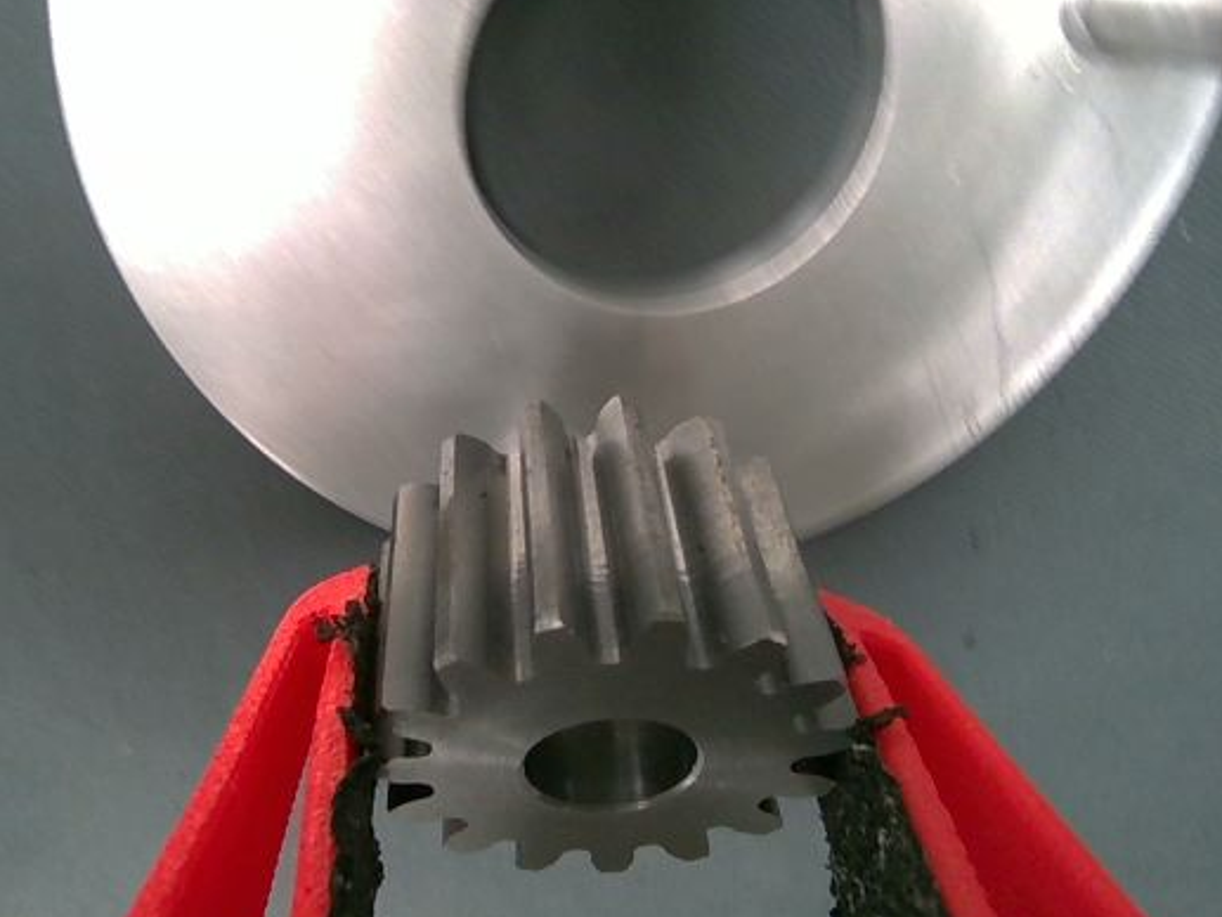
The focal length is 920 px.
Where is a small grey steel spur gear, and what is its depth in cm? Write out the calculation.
Position in the image: (601, 681)
Opposite edges: (378, 712), (805, 565)
Apparent size = √((805 − 378)² + (712 − 565)²) = 452 px
True size ≈ 3.8 cm
Depth = focal length × true size ÷ apparent size = 920 × 3.8 ÷ 452 = 7.7 cm
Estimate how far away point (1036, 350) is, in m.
0.123
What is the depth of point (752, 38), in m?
0.107
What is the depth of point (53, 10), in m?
0.095
